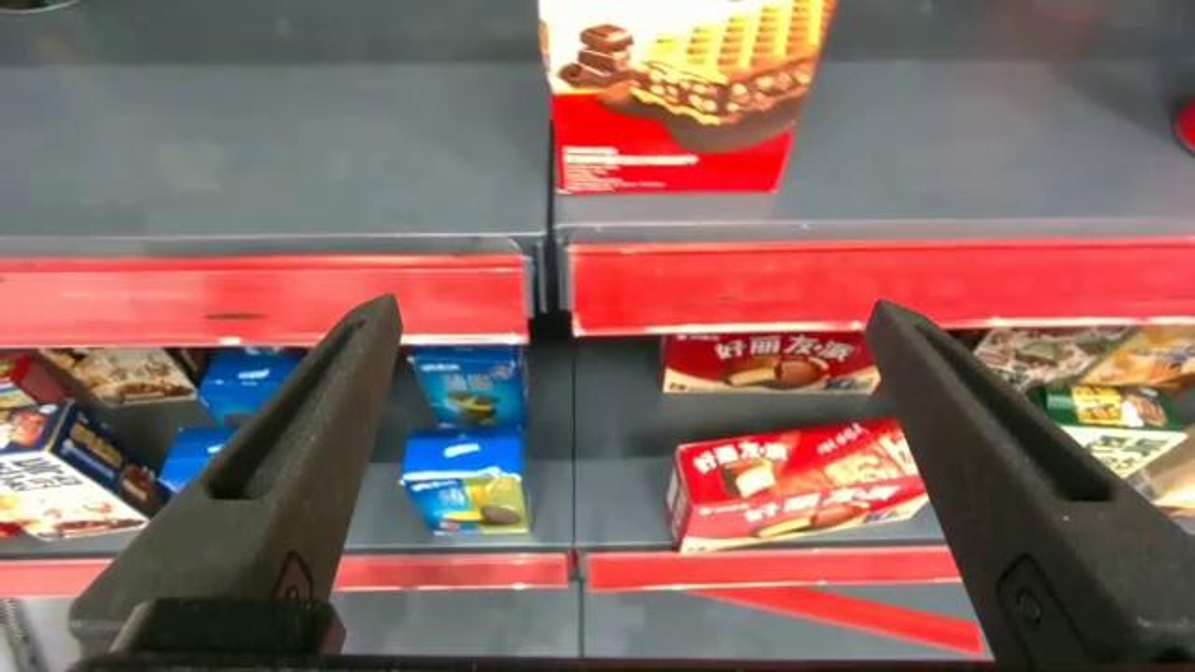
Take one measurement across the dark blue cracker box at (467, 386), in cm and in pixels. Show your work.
Actual span ≈ 9.1 cm
Opposite edges: (423, 388), (526, 385)
Apparent span = sqrt((526 - 423)^2 + (388 - 385)^2) = 103 px
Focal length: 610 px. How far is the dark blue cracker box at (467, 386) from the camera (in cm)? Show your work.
Depth = focal length * actual span / apparent span = 610 * 9.1 / 103 = 53.9 cm
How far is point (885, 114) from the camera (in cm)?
28.0
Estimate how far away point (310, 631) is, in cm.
6.3
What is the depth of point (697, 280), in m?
0.242
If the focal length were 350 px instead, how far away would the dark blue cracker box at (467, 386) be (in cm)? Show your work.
Depth = focal length * actual span / apparent span = 350 * 9.1 / 103 = 30.9 cm
